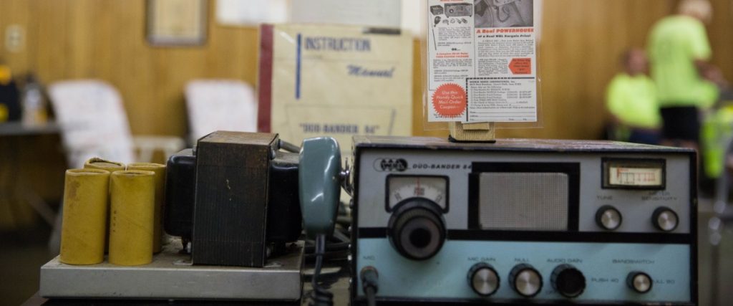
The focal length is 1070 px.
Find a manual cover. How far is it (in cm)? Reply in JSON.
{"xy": [334, 82], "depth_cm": 133.4}
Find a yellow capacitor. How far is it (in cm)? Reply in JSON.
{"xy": [84, 216], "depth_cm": 105.2}
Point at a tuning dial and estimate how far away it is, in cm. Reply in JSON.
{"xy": [417, 228], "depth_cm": 103.2}
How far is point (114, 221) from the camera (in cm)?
105.7
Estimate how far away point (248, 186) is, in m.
1.063
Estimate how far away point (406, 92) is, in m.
1.345
